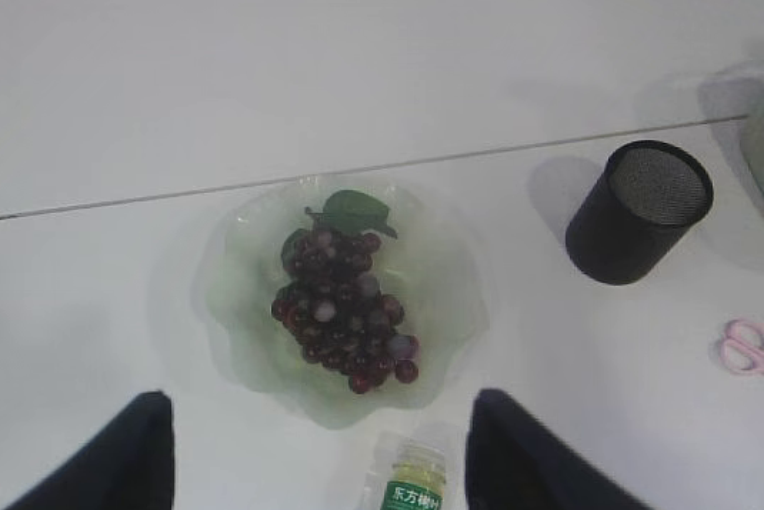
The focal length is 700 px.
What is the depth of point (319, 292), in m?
0.539
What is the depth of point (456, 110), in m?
0.717
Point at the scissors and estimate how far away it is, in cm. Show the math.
Position in the image: (740, 355)
Opposite edges: (741, 319), (741, 373)
Apparent size = 373 - 319 = 54 px
Physical size ≈ 4.8 cm
Depth = focal length × physical size / apparent size = 700 × 4.8 / 54 = 62.2 cm
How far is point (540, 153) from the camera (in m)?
0.691
